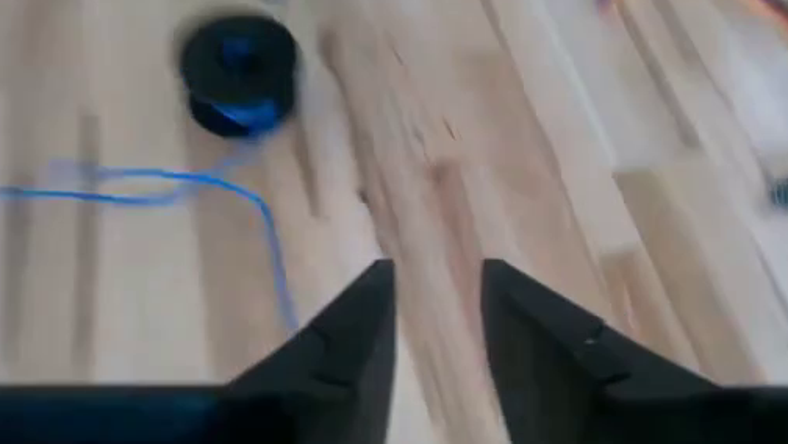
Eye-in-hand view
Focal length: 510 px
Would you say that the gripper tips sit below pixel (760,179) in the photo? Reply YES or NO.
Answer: YES
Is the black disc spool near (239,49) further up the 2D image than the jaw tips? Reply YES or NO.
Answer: YES
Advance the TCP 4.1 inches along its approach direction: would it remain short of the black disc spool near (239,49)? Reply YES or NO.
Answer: YES
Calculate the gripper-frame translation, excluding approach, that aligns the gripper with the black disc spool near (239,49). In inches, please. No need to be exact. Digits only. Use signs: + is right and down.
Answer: -4, -1
